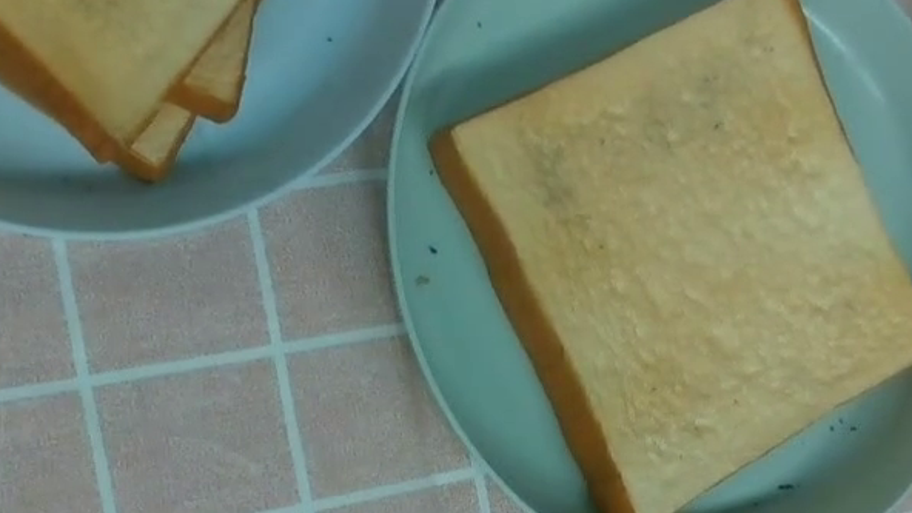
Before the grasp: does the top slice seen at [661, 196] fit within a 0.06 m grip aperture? No
